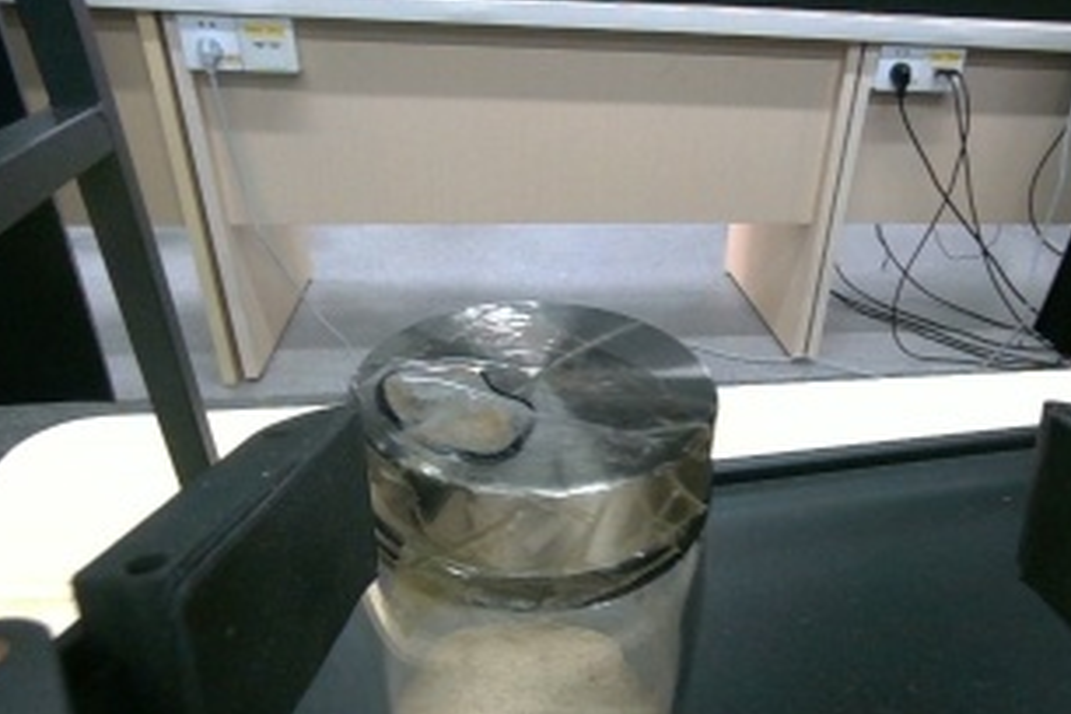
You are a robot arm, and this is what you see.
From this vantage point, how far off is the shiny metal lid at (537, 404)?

105 millimeters

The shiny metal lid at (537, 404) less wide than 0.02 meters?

no

